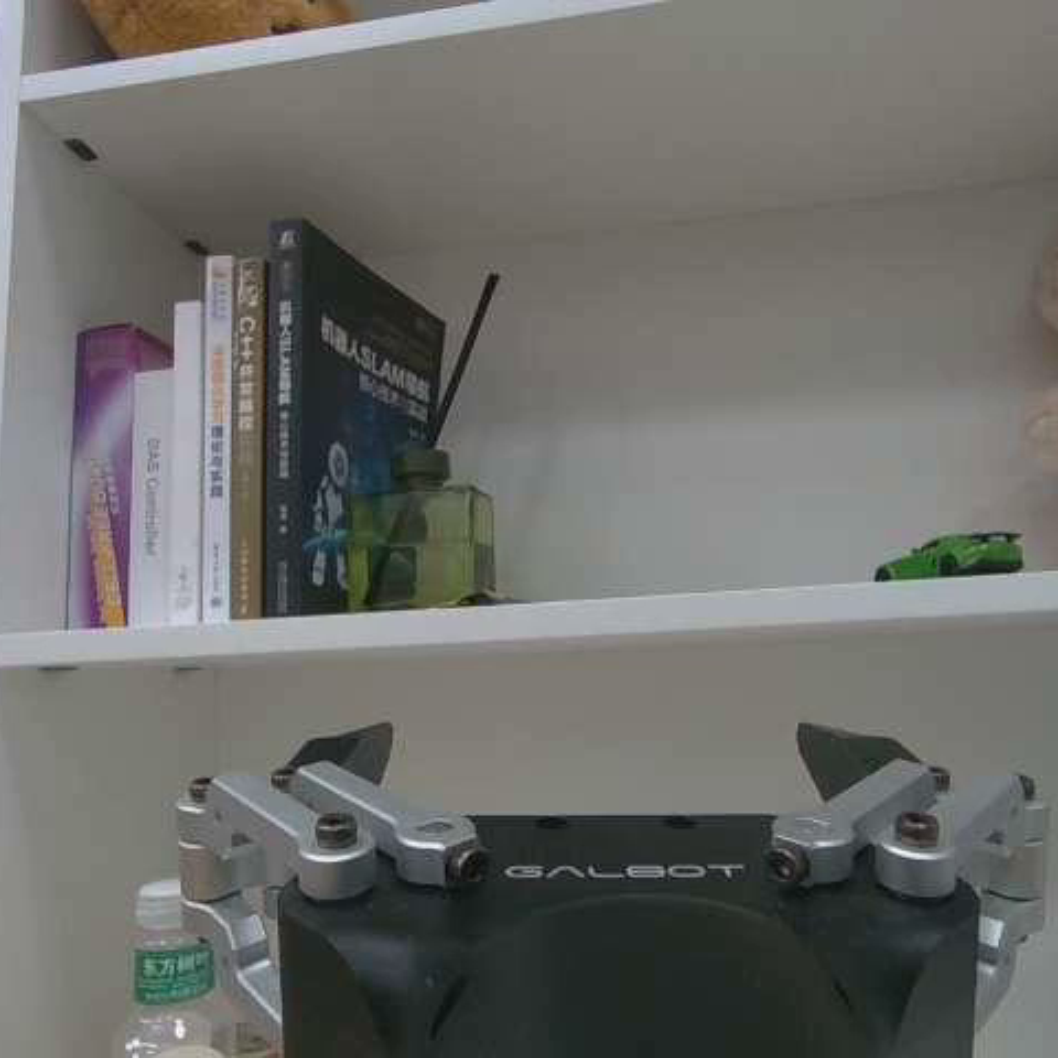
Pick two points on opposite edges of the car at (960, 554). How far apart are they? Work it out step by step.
Actual size ≈ 6.6 cm
Edge pixels: (888, 560), (1022, 550)
Size in pixels = √((1022 - 888)² + (560 - 550)²) = 134 px
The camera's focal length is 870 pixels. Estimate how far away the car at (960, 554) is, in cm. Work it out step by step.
Depth = focal length · actual size / size in pixels = 870 · 6.6 / 134 = 42.9 cm
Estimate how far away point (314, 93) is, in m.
0.532
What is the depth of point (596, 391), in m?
0.693
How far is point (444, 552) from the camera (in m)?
0.560
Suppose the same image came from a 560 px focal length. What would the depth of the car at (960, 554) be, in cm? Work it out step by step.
Depth = focal length · actual size / size in pixels = 560 · 6.6 / 134 = 27.6 cm
